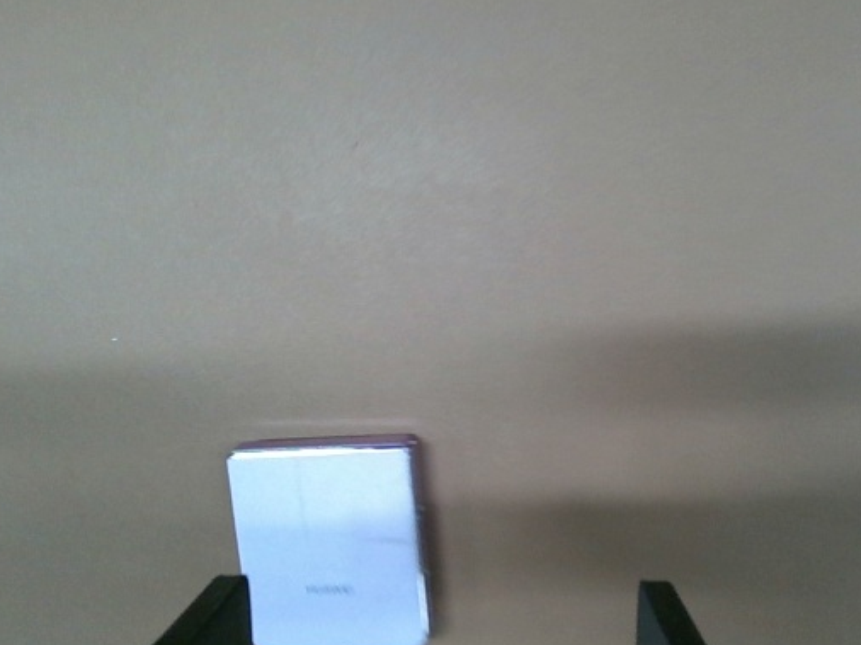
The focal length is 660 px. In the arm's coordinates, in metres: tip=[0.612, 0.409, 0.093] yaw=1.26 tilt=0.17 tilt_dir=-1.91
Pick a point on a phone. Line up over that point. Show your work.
Phone: pixel (325, 508)
Spot straight below the gripper: (506, 480)
Error right in the image ≈ -0.069 m
Error up in the image ≈ -0.010 m
Image right, in the arm's axes = (cos(yaw), sin(yaw)) = (cos(1.26), sin(1.26)) = (0.306, 0.952)
Image up, in the arm's axes = (-sin(yaw), cos(yaw)) = (-0.952, 0.306)
Move = error right × image right + error up × image up = -0.069 × (0.306, 0.952) + (-0.010) × (-0.952, 0.306) = (-0.012, -0.069) m
New position = tip + move = (0.612, 0.409) + (-0.012, -0.069) = (0.600, 0.340) m
Length of the move = √((-0.012)² + (-0.069)²) = 0.070 m
Lined up before moving (within 0.02 m)? 0.070 ≥ 0.02, so no
